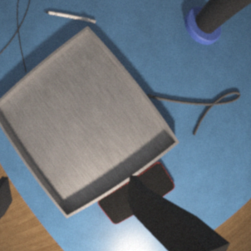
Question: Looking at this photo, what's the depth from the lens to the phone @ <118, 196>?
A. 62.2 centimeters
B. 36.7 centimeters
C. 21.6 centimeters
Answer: B

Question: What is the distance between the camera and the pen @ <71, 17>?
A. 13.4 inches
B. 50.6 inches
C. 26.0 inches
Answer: A

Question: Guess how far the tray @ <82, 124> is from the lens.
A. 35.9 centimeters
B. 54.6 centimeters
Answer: A

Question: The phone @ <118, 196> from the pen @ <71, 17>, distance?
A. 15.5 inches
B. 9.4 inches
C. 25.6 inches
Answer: A

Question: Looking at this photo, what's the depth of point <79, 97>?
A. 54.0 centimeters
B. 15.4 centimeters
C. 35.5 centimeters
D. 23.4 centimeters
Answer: C

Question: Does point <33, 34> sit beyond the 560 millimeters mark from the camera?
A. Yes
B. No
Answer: B

